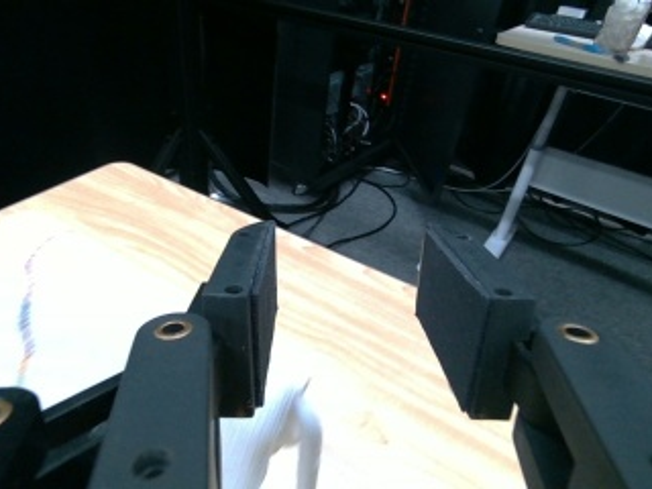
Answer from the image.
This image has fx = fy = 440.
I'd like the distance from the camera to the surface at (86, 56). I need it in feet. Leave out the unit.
3.8
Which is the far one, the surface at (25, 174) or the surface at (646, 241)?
surface at (646, 241)
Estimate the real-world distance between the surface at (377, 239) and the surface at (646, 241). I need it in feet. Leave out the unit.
3.6
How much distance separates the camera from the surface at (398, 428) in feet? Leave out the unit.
1.1
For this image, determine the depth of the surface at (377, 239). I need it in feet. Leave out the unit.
5.3
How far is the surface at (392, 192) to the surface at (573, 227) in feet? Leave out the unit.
2.4
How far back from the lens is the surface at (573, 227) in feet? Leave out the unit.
5.9
